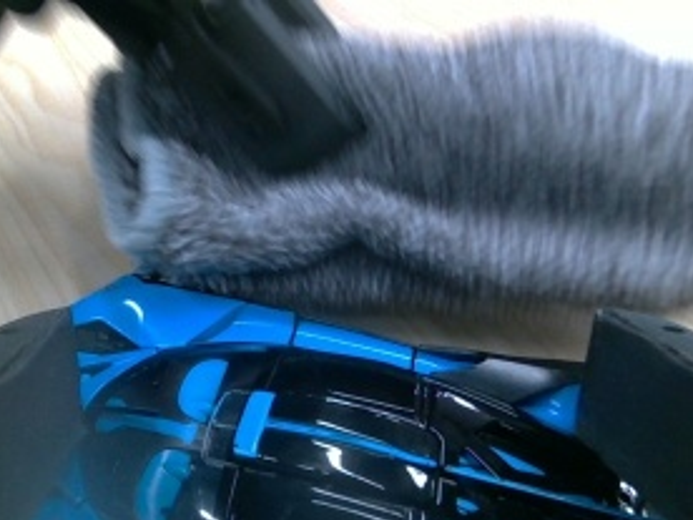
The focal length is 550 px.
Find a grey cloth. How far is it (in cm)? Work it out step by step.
Location: (546, 177)
Edges: (432, 42), (434, 311)
Span in the image = √((434 − 432)² + (311 − 42)²) = 269 px
Physical span ≈ 5.8 cm
Depth = focal length × physical span ÷ span in the image = 550 × 5.8 ÷ 269 = 11.9 cm
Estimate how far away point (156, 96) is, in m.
0.112
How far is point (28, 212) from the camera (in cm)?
16.6
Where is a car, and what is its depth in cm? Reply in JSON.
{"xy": [315, 460], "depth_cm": 8.1}
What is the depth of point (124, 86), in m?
0.113
